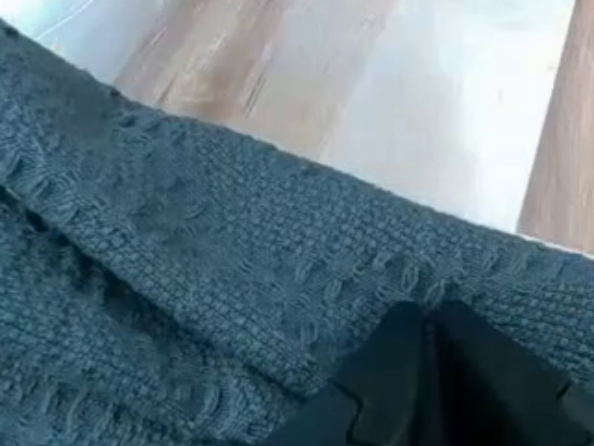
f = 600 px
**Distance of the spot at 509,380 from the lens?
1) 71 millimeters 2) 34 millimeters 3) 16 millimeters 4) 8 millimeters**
1

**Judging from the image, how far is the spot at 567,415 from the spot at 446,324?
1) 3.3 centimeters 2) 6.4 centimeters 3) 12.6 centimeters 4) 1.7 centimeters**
1

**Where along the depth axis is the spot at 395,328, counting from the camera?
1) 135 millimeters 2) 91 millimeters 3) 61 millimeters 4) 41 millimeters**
2

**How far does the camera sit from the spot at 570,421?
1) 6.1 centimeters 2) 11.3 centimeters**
1

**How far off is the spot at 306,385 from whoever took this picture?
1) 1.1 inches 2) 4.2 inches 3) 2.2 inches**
2

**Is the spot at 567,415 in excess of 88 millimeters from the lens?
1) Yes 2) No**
2

